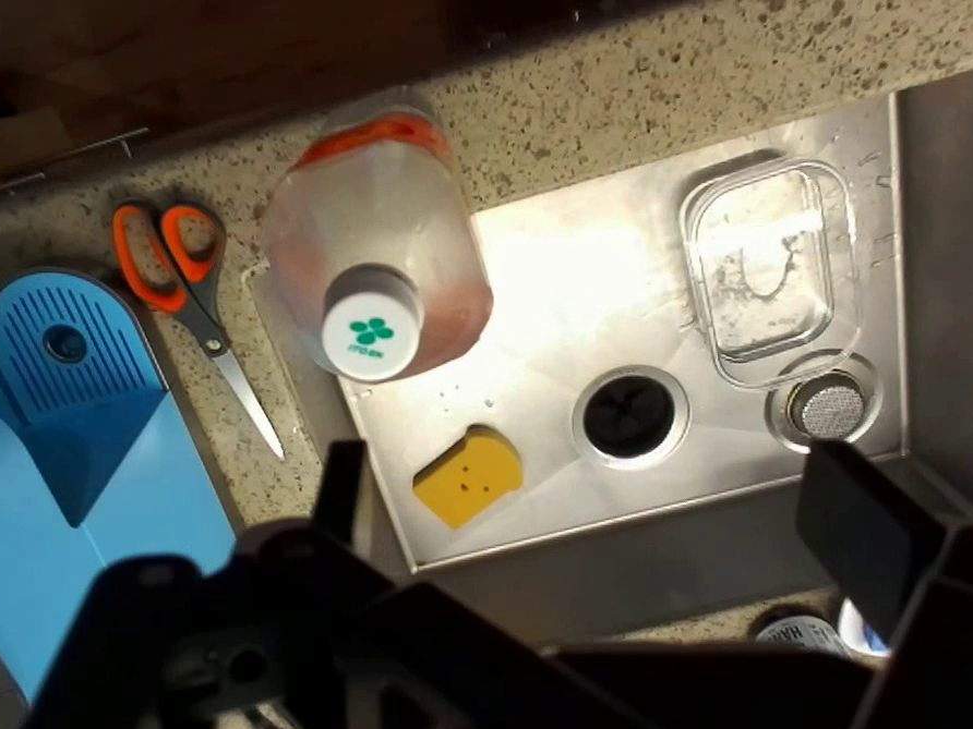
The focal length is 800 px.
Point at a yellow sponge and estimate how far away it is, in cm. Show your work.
Location: (472, 475)
Endpoints: (433, 510), (511, 443)
Size in the image = sqrt((511 - 433)^2 + (510 - 443)^2) = 103 px
True size: about 10.3 cm
Distance = focal length * true size / size in the image = 800 * 10.3 / 103 = 80.0 cm
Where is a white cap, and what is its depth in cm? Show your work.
Location: (371, 330)
Endpoints: (361, 381), (382, 268)
Size in the image = sqrt((382 - 361)^2 + (381 - 268)^2) = 115 px
True size: about 3.5 cm
Distance = focal length * true size / size in the image = 800 * 3.5 / 115 = 24.3 cm
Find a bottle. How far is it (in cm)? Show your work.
Location: (371, 246)
Endpoints: (276, 278), (468, 208)
Size in the image = sqrt((468 - 276)^2 + (278 - 208)^2) = 204 px
True size: about 7.2 cm
Distance = focal length * true size / size in the image = 800 * 7.2 / 204 = 28.2 cm
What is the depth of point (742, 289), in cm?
71.9
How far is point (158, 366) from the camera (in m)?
0.530
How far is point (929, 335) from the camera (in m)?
0.703
